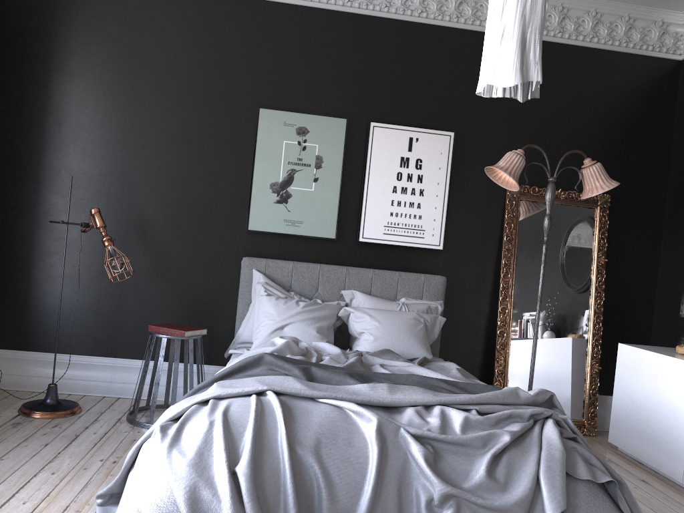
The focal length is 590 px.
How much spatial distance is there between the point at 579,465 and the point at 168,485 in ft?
5.89

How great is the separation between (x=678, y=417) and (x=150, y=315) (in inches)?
164

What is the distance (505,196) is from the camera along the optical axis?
5.38 meters

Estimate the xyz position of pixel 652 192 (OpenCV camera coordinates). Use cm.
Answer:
(292, -72, 556)

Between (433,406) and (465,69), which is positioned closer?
(433,406)

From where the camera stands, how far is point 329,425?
264 centimetres

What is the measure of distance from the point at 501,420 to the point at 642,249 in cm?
356

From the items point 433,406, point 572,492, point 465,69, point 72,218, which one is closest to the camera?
point 572,492

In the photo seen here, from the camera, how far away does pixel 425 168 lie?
17.3ft

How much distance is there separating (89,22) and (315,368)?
3744 mm

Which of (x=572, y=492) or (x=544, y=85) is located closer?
(x=572, y=492)

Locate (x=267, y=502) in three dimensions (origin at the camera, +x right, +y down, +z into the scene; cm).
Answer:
(-30, 93, 235)

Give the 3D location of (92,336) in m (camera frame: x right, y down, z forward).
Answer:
(-2.12, 0.58, 5.04)

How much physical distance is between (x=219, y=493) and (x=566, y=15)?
5.07 m

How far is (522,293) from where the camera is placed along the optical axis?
17.5 ft

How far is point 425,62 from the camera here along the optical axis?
17.3 feet

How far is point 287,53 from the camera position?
16.9ft

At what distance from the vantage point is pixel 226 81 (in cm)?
510

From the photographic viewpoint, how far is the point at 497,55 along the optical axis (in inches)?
62.2

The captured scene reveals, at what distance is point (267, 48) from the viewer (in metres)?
5.14

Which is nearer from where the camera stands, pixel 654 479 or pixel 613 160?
pixel 654 479

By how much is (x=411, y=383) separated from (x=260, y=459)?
1090 mm

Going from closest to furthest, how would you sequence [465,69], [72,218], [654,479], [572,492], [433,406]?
[572,492] → [433,406] → [654,479] → [72,218] → [465,69]
